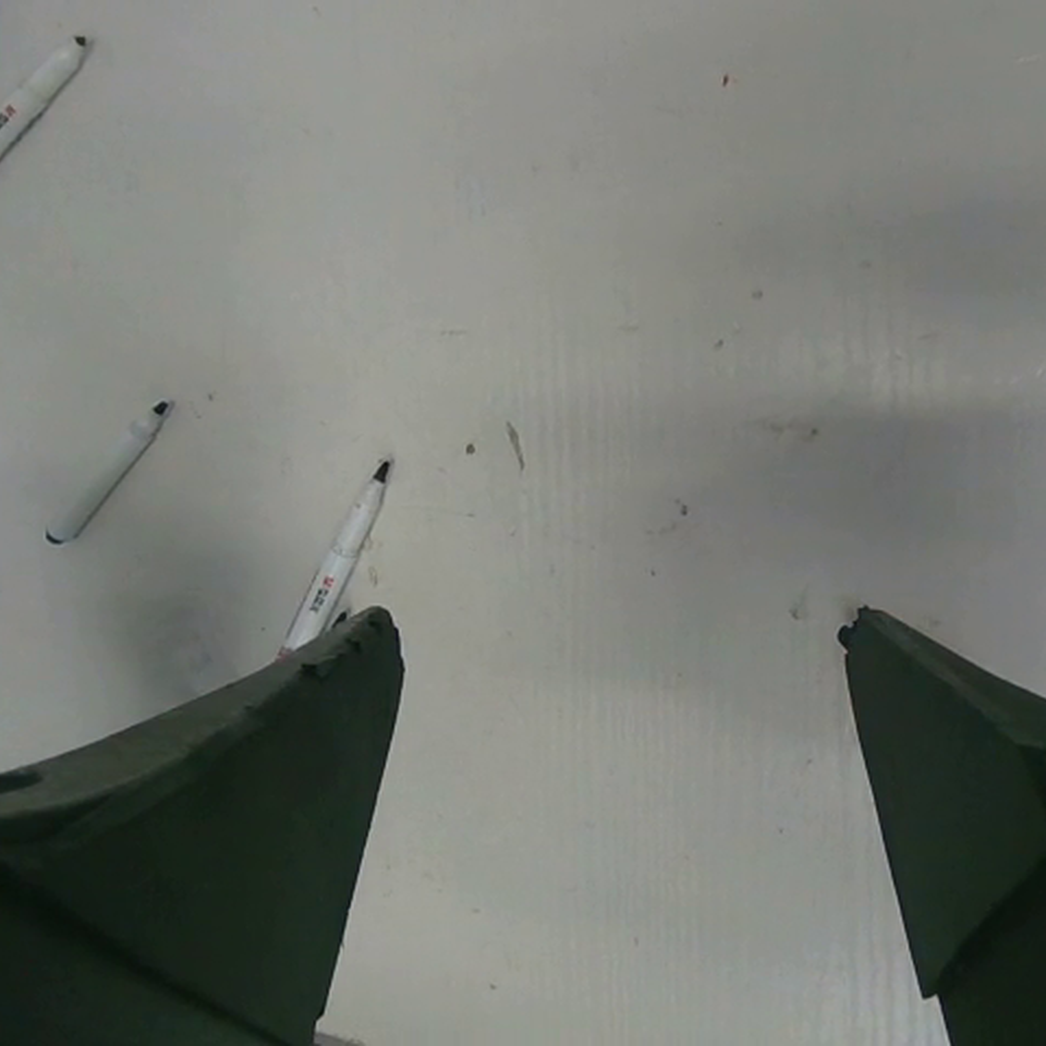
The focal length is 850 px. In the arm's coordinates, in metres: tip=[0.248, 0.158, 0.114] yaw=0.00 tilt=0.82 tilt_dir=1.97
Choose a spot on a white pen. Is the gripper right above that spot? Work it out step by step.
White pen: pixel (66, 528)
Where the gripper would land: (757, 546)
Error right in the image ~ -0.277 m
Error up in the image ~ -0.011 m (as if seen from straight overhead; perspective puts the point's pixel above the landing spot)
Image right, in the arm's axes = (cos(yaw), sin(yaw)) = (cos(0.00), sin(0.00)) = (1.000, 0.000)
Image up, in the arm's axes = (-sin(yaw), cos(yaw)) = (0.000, 1.000)
Move = error right * image right + error up * image up = -0.277 * (1.000, 0.000) + (-0.011) * (0.000, 1.000) = (-0.277, -0.011) m
New position = tip + move = (0.248, 0.158) + (-0.277, -0.011) = (-0.029, 0.147) m
Length of the move = sqrt((-0.277)**2 + (-0.011)**2) = 0.277 m
Lined up (within 0.02 m)? 0.277 >= 0.02, so no
